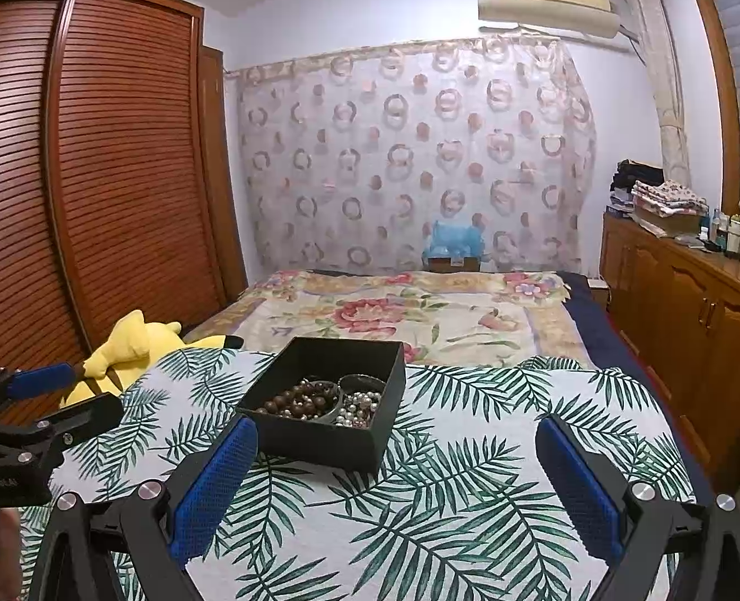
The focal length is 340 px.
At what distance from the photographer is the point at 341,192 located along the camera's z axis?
2142 millimetres

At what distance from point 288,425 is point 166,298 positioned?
3.648ft

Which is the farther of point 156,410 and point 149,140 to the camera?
point 149,140

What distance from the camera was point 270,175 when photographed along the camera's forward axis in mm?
2199

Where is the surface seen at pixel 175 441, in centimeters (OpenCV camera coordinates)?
(-22.0, 15.1, 31.4)

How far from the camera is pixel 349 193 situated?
2.13 m

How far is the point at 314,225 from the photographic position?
2268mm

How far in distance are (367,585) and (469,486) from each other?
0.375 ft

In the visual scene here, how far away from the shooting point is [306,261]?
7.836 ft

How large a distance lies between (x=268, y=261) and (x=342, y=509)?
94.12 inches

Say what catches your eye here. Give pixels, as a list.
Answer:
- pearl strand [359, 407]
- brown bead bracelet [301, 401]

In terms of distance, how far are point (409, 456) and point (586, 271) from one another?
2187 mm

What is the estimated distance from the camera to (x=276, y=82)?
6.361 feet

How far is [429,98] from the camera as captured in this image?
71.05 inches

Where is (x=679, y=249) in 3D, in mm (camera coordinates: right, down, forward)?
(1288, -246, 991)

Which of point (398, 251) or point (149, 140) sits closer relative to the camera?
point (149, 140)

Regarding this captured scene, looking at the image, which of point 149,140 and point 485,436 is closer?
point 485,436

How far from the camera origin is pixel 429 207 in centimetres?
207.4
